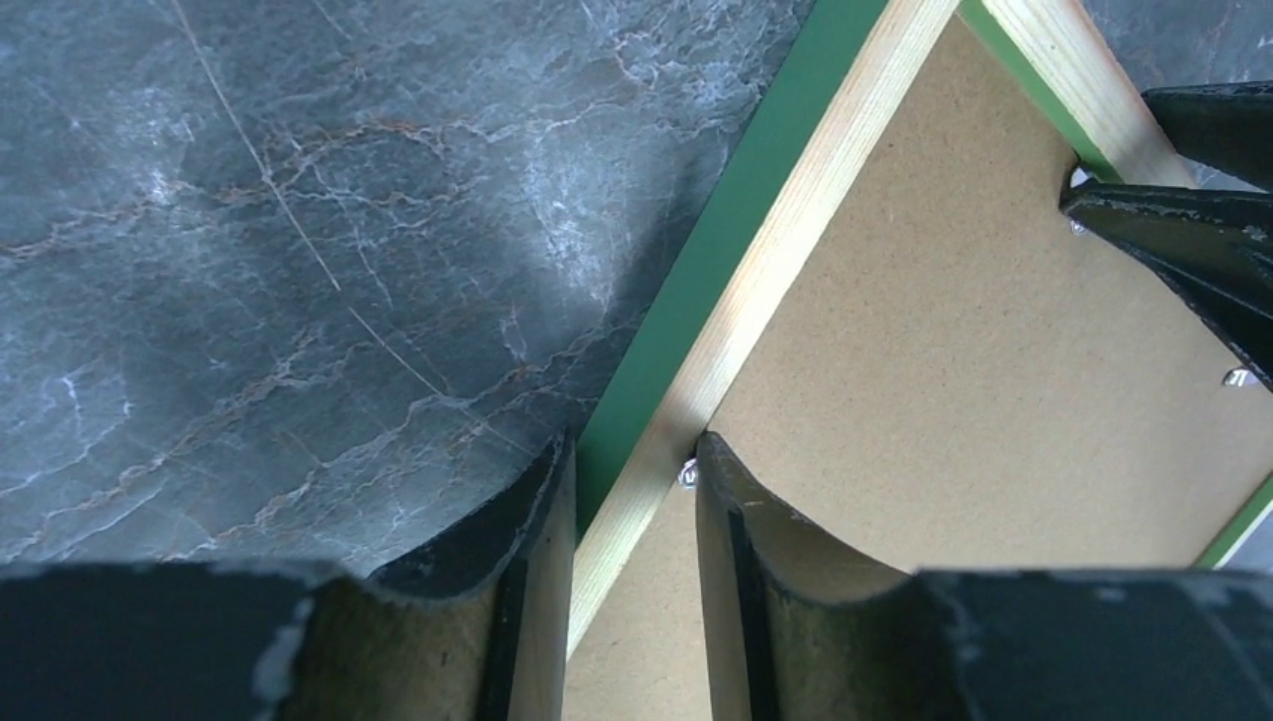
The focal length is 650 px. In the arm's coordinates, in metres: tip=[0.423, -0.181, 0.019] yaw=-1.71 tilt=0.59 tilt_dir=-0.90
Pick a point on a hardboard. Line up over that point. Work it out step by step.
Hardboard: at (979, 406)
Spot straight below the gripper: (638, 443)
Gap right in the picture ≈ 0.117 m
Gap up in the picture ≈ -0.018 m (as if seen from straight overhead; perspective puts the point's pixel above the landing spot)
Picture right, in the arm's axes = (cos(yaw), sin(yaw)) = (cos(-1.71), sin(-1.71)) = (-0.139, -0.990)
Picture up, in the arm's axes = (-sin(yaw), cos(yaw)) = (0.990, -0.139)
Move = gap right × picture right + gap up × picture up = 0.117 × (-0.139, -0.990) + (-0.018) × (0.990, -0.139) = (-0.034, -0.113) m
Target = tip + move = (0.423, -0.181) + (-0.034, -0.113) = (0.389, -0.294) m
Length of the move = √((-0.034)² + (-0.113)²) = 0.118 m
Lined up to begin with (within 0.02 m)? 0.118 ≥ 0.02, so no
